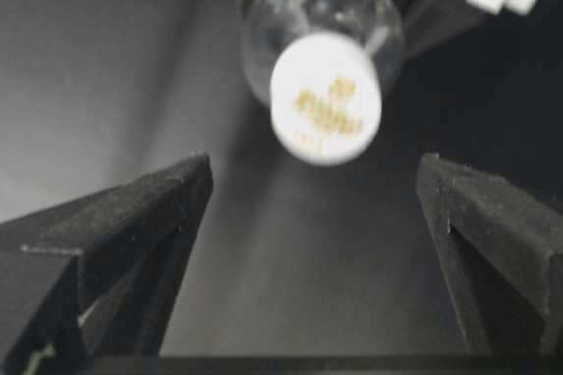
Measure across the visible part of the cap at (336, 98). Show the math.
Physical size ≈ 3.1 cm
Opposite edges: (270, 98), (380, 98)
Size in the image = 380 − 270 = 110 px
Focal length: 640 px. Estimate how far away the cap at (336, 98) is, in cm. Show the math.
Distance from the camera = focal length × physical size ÷ size in the image = 640 × 3.1 ÷ 110 = 18.0 cm
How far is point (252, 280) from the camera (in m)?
0.436
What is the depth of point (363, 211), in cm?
41.9
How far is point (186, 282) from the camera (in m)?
0.436
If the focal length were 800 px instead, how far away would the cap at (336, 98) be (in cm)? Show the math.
Distance from the camera = focal length × physical size ÷ size in the image = 800 × 3.1 ÷ 110 = 22.5 cm
